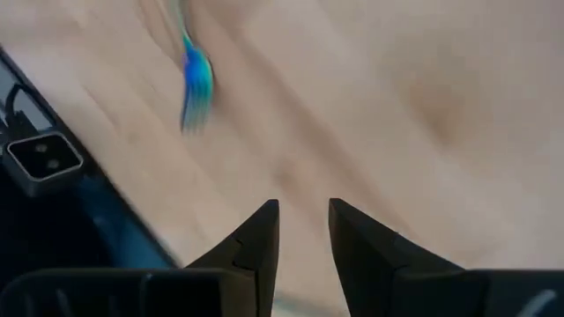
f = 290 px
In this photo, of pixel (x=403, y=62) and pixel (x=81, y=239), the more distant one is pixel (x=81, y=239).
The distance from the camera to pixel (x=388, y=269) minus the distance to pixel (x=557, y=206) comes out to -0.067 metres.
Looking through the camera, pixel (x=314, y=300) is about 0.210 metres away.
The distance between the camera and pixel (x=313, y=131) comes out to 0.169 metres.
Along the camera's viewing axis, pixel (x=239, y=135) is 0.193 metres out.
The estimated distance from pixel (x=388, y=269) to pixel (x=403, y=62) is 0.110 metres.
